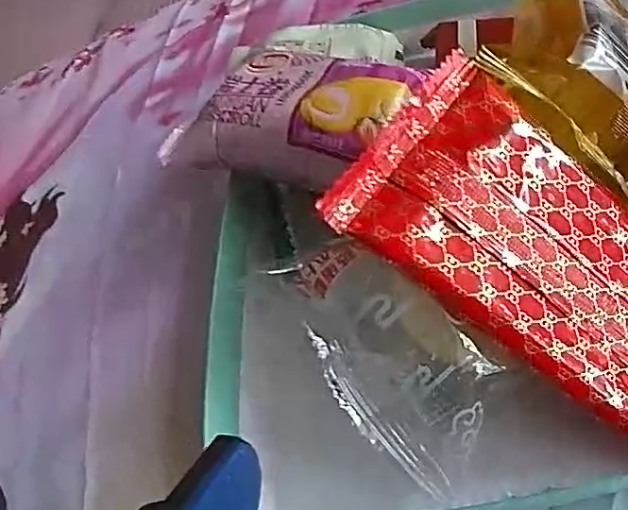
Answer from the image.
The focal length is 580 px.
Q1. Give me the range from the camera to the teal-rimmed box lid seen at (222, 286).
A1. Approximately 0.197 m.

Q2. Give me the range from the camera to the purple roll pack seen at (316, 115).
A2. Approximately 0.177 m.

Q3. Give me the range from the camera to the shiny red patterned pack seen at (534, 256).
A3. Approximately 0.133 m.

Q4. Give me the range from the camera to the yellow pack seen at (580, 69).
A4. Approximately 0.141 m.

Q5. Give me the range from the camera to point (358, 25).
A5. Approximately 0.260 m.

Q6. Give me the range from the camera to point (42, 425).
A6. Approximately 0.234 m.

